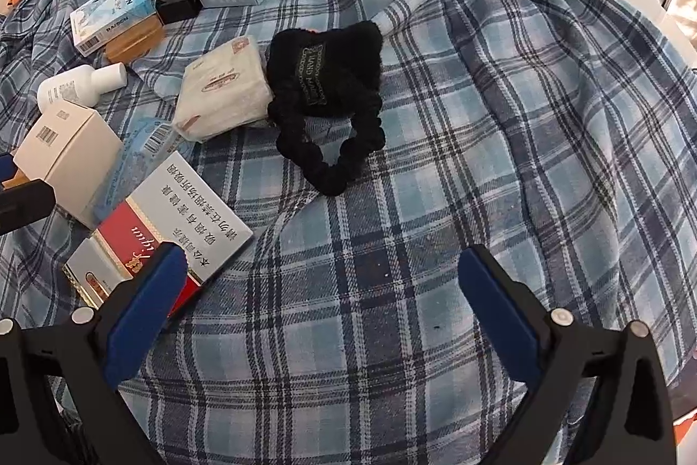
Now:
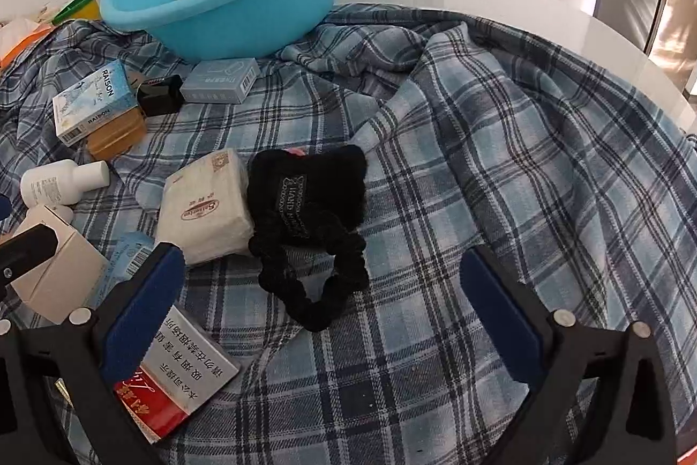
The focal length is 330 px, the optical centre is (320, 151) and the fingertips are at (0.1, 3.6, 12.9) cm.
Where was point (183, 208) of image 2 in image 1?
[203, 84]
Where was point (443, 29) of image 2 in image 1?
out of view
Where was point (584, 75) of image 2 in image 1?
out of view
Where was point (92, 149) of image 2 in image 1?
[110, 54]
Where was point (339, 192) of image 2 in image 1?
[356, 62]
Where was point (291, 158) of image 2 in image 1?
[309, 34]
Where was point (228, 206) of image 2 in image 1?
[249, 74]
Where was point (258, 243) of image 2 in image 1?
[277, 106]
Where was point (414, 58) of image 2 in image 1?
out of view
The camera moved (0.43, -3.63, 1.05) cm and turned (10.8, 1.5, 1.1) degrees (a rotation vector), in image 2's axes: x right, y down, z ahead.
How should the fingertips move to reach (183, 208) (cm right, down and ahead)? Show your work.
In image 1: (203, 84)
Lens distortion: too large to triangulate
Depth ≈ 17.8 cm
Right of the camera ≈ -7.9 cm
Down from the camera ≈ 3.3 cm
Offset = (right, down, depth) - fingertips = (-7.9, 3.3, 17.8) - (0.1, 3.6, 12.9) = (-8.0, -0.3, 4.9) cm
Between the fingers? no
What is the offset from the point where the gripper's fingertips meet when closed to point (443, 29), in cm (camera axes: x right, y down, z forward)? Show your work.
In image 1: out of view, so can't triangulate
Depth ≈ 27.6 cm
Right of the camera ≈ 11.5 cm
Down from the camera ≈ -11.3 cm
Offset = (right, down, depth) - fingertips = (11.5, -11.3, 27.6) - (0.1, 3.6, 12.9) = (11.4, -14.9, 14.7) cm
Between the fingers? no
